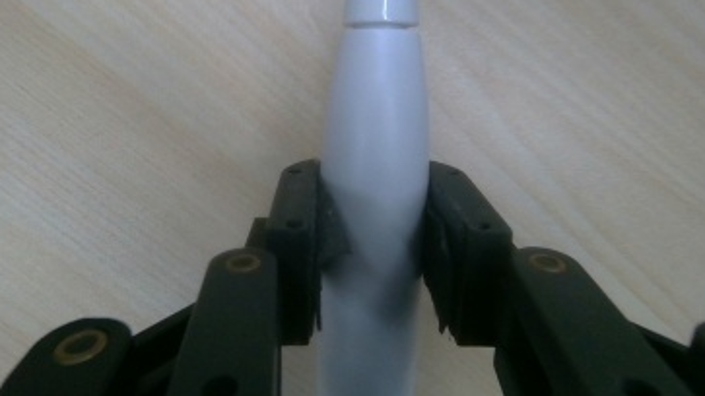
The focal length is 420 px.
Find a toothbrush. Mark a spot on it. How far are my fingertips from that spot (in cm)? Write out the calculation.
Where the fingertips would meet: pixel (362, 189), depth ≈ 11.2 cm
Toothbrush: pixel (373, 154), depth ≈ 8.5 cm
Ahead = object depth - fingertip depth = 8.5 - 11.2 = -2.7 cm
Right of the fingertips ≈ 0.0 cm
Down from the fingertips ≈ -0.9 cm
Distance = √(ahead² + right² + down²) = √((-2.7)² + 0.0² + (-0.9)²) = 2.8 cm
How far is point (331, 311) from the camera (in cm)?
9.4
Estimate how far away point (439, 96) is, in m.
0.127
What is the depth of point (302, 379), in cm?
12.6
